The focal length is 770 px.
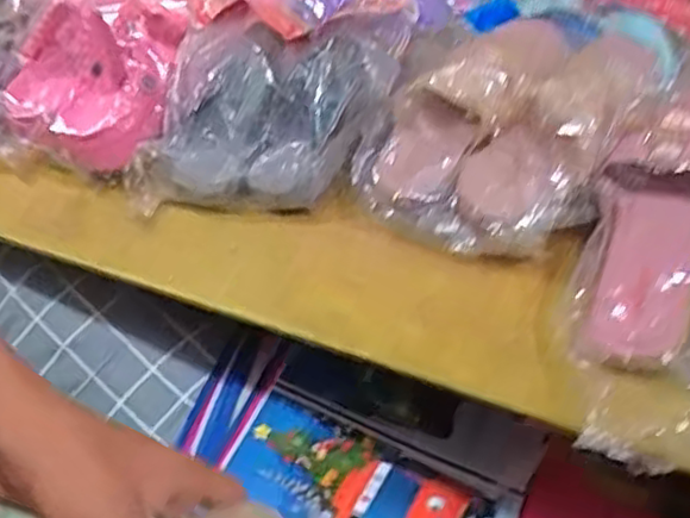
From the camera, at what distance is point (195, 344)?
0.724 m

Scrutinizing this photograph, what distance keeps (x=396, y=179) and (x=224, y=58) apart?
0.666 feet

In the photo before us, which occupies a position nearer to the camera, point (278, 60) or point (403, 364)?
point (403, 364)

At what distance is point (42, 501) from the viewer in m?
0.333

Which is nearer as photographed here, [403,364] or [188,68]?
[403,364]

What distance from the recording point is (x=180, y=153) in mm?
684

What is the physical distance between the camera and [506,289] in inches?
23.52

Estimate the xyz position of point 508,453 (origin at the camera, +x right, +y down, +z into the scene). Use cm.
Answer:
(14.4, 17.0, 65.8)

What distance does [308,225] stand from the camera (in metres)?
0.660

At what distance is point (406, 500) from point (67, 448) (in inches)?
14.10

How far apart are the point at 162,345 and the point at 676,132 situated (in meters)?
0.473

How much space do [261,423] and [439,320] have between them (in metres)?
0.192

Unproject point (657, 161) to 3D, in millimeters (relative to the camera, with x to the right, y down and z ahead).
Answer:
(220, -68, 534)

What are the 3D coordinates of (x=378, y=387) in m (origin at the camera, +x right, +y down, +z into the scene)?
(0.032, 0.120, 0.709)

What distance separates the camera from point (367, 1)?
0.725 meters

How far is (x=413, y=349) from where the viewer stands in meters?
0.568

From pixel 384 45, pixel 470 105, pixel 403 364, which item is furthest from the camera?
pixel 384 45

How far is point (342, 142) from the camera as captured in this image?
683 millimetres

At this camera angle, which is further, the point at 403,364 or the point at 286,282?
the point at 286,282

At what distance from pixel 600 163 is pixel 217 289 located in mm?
308

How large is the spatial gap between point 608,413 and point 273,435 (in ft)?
0.990

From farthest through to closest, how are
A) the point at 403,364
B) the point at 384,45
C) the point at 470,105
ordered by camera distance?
the point at 384,45
the point at 470,105
the point at 403,364

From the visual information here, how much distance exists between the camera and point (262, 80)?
688 millimetres
